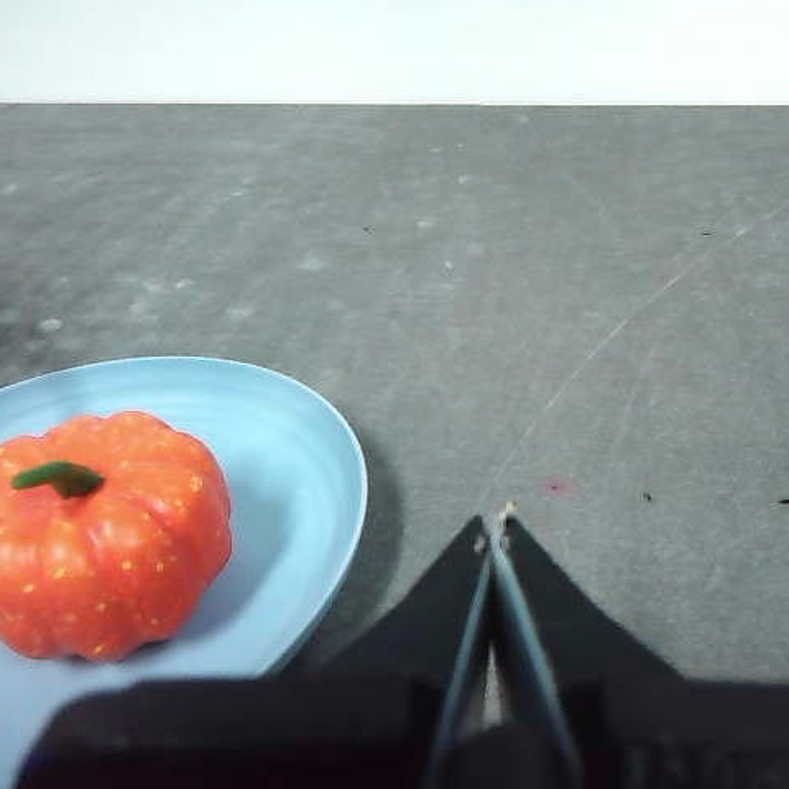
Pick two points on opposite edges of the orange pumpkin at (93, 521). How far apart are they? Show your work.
Actual span ≈ 7.6 cm
Edge pixels: (93, 416), (93, 659)
Span in pixels = 659 − 416 = 243 px
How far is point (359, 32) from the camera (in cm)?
69.0
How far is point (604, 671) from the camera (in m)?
0.080
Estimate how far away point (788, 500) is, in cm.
28.9
